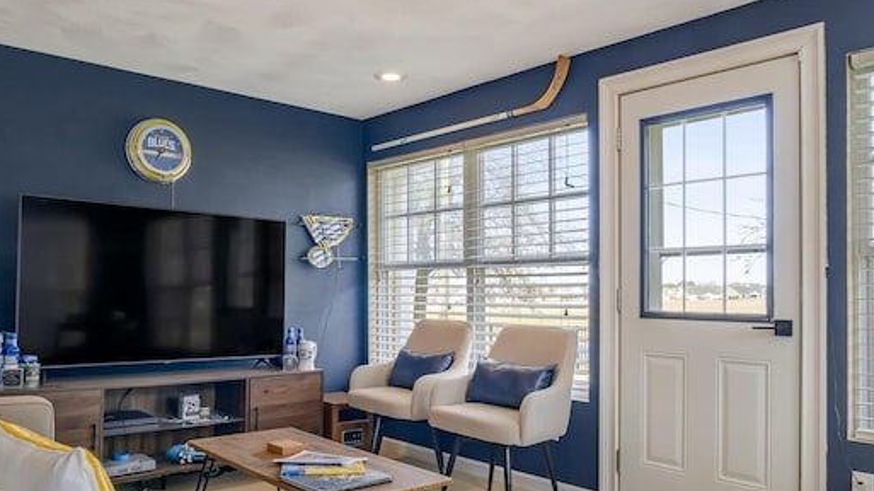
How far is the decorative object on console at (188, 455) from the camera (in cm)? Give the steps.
Endpoints: (167, 458), (203, 454)
True span ≈ 20.2 cm
Span in pixels = √((203 − 167)² + (458 − 454)²) = 36 px
Focal length ≈ 690 px
Depth = focal length × true span ÷ span in pixels = 690 × 20.2 ÷ 36 = 387.2 cm
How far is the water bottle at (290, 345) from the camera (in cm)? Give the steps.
Endpoints: (291, 326), (289, 370)
True span ≈ 28.4 cm
Span in pixels = √((291 − 289)² + (370 − 326)²) = 44 px
Depth = focal length × true span ÷ span in pixels = 690 × 28.4 ÷ 44 = 445.4 cm
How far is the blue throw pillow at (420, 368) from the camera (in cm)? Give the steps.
Endpoints: (392, 363), (451, 367)
True span ≈ 35.3 cm
Span in pixels = √((451 − 392)² + (367 − 363)²) = 59 px
Depth = focal length × true span ÷ span in pixels = 690 × 35.3 ÷ 59 = 412.8 cm
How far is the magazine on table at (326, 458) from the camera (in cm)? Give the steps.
Endpoints: (273, 459), (366, 460)
True span ≈ 33.3 cm
Span in pixels = √((366 − 273)² + (460 − 459)²) = 93 px
Depth = focal length × true span ÷ span in pixels = 690 × 33.3 ÷ 93 = 247.1 cm
